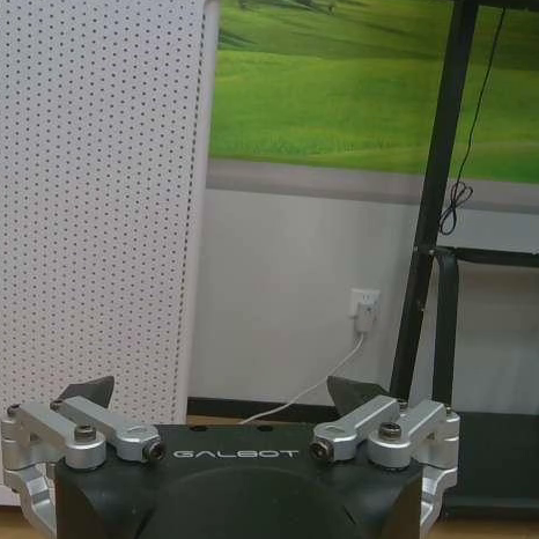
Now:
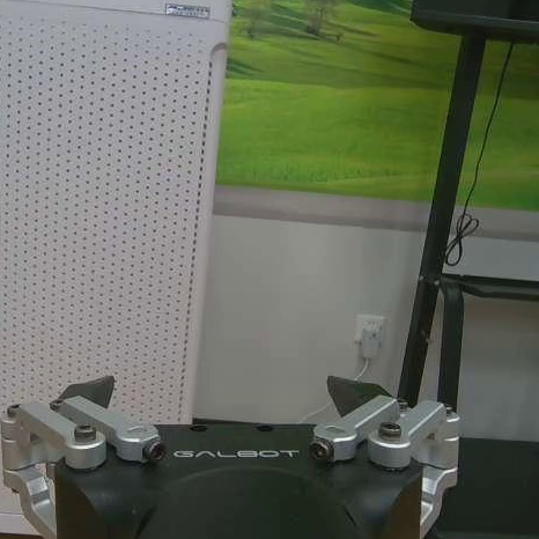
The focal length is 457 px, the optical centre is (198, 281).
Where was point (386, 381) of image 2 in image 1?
[381, 355]
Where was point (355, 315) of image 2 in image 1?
[350, 289]
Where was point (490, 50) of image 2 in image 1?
[483, 18]
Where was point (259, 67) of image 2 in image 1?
[251, 38]
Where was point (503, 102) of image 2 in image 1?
[495, 72]
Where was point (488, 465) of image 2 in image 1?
[484, 436]
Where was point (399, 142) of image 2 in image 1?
[392, 114]
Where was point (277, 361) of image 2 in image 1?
[272, 337]
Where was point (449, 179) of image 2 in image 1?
[442, 148]
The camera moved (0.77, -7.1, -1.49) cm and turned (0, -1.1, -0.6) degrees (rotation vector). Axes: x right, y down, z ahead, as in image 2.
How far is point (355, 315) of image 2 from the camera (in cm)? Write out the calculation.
In image 1: (350, 289)
Lens distortion: small
Without the rotation = (350, 289) rotated by (0, 1.1, 0.6) degrees = (360, 291)
Parallax in y = 291 - 315 = -24 px
Pixels from centre = 291 - 281 = 10 px
Depth = (focal length · move down - pixels from centre · move ahead) / parallax = (457 · (-7.1) - 10 · (-1.49)) / (-24) = (-3244.7 - (-14.9)) / (-24) = -3229.8 / (-24) = 134.6 cm
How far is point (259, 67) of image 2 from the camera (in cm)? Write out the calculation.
In image 1: (251, 38)
Lens distortion: small
Without the rotation = (251, 38) rotated by (0, 1.1, 0.6) degrees = (262, 38)
Parallax in y = 38 - 67 = -29 px
Pixels from centre = 38 - 281 = -243 px
Depth = (focal length · move down - pixels from centre · move ahead) / parallax = (457 · (-7.1) - (-243) · (-1.49)) / (-29) = (-3244.7 - 362.07) / (-29) = -3606.77 / (-29) = 124.4 cm
